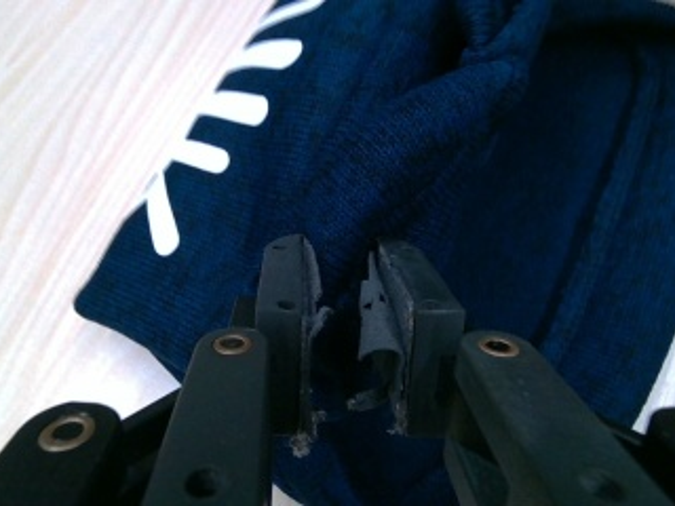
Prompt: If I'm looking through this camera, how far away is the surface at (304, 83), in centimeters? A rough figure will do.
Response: about 15 centimeters

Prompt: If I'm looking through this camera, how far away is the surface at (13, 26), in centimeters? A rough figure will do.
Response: about 26 centimeters

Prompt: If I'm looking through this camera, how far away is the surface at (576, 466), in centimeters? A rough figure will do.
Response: about 5 centimeters

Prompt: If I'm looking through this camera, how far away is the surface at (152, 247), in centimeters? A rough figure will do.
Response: about 15 centimeters

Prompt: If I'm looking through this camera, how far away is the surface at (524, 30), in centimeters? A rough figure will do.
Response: about 12 centimeters

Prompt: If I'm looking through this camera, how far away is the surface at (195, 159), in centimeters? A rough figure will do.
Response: about 16 centimeters

